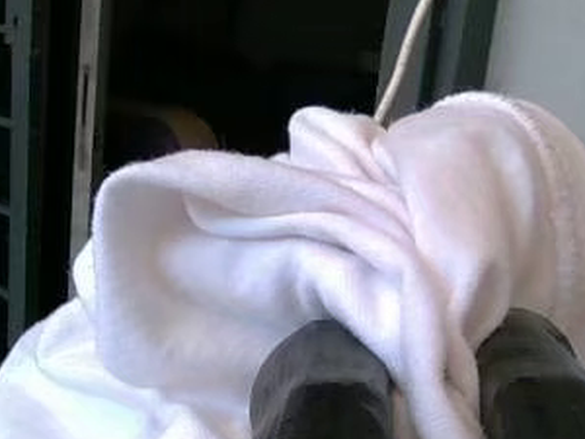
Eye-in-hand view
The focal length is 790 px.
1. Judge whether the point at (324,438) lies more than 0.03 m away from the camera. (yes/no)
yes
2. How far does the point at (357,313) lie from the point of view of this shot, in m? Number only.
0.08
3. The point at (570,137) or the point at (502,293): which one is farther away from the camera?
point at (570,137)
